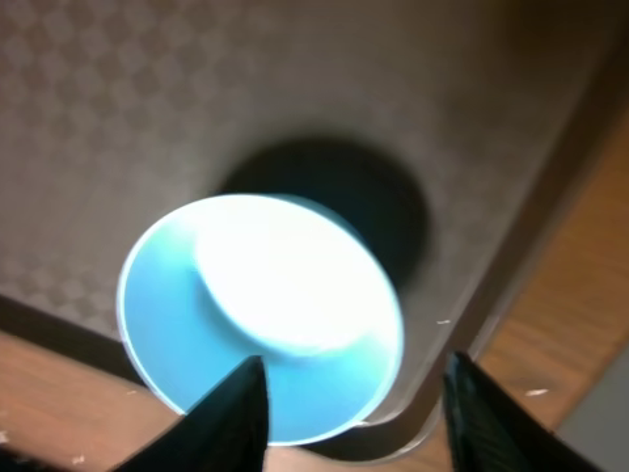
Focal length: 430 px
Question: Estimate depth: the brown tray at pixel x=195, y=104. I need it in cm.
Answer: Approx. 20.0 centimetres

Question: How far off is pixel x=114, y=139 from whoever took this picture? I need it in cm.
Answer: Approx. 21.3 centimetres

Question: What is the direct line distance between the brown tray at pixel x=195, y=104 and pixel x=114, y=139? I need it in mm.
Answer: Approx. 46 millimetres

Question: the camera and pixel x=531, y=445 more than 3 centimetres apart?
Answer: Yep

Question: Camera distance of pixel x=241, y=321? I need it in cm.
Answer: Approx. 23.2 centimetres

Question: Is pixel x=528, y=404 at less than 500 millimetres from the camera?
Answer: Yep

